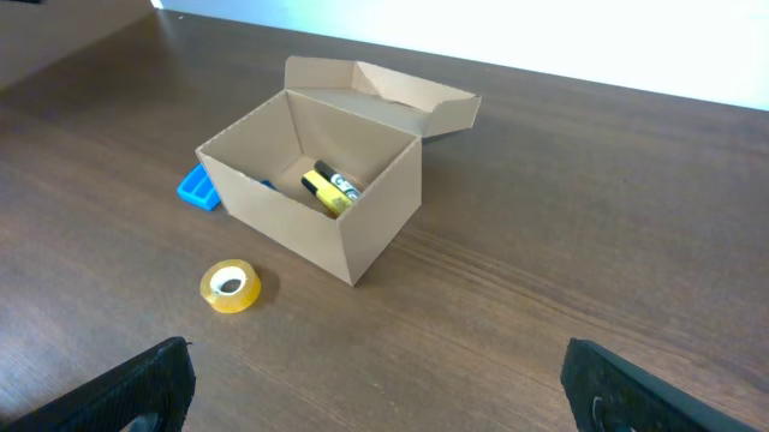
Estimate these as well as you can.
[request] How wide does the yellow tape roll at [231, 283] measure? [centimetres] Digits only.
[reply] 5.2
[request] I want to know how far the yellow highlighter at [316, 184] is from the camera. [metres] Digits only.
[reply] 0.482
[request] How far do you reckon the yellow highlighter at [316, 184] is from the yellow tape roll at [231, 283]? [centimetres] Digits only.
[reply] 15.4
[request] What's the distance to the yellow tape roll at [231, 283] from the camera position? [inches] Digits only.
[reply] 16.0
